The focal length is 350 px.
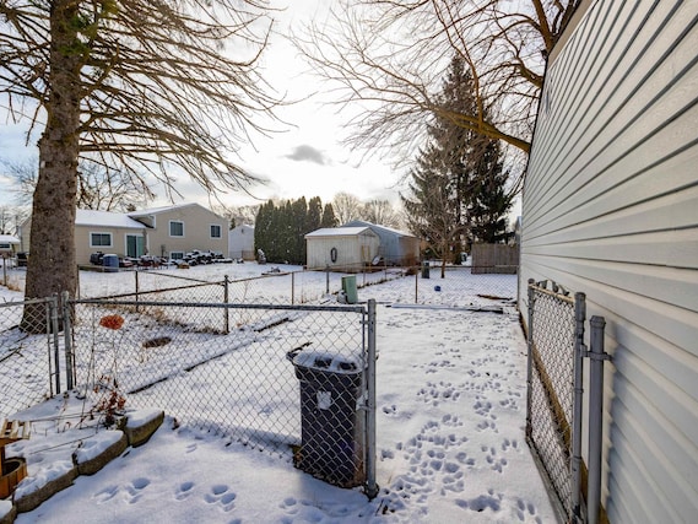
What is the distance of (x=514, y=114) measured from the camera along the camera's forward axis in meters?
10.7

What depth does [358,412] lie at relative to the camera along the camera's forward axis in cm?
252

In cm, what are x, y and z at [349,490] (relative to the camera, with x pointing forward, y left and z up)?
(249, 0, -162)

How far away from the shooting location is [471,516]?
7.59 feet

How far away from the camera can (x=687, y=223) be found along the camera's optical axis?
53.0 inches

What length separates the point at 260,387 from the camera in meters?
4.21

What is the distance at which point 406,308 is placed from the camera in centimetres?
997

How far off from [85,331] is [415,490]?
22.1 feet

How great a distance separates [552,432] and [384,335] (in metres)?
3.80

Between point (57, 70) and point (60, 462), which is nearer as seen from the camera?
point (60, 462)

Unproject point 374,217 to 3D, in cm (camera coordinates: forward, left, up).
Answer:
(5473, -390, 686)

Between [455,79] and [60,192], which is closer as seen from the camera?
[60,192]

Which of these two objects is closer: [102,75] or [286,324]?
[102,75]

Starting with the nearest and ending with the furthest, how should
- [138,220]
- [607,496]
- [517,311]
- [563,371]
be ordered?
[607,496] < [563,371] < [517,311] < [138,220]

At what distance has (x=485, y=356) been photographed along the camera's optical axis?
5.58 meters

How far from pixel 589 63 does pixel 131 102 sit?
6.87 metres

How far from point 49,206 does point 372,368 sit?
7101 mm

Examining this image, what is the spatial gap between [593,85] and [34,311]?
8758mm

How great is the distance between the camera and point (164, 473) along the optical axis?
256 centimetres

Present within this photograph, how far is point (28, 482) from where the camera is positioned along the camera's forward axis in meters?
2.20

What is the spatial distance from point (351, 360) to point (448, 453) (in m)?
1.35

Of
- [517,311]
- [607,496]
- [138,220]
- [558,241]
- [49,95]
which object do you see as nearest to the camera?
[607,496]

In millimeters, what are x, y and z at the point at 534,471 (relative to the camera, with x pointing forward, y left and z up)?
(2768, -1421, -1619)
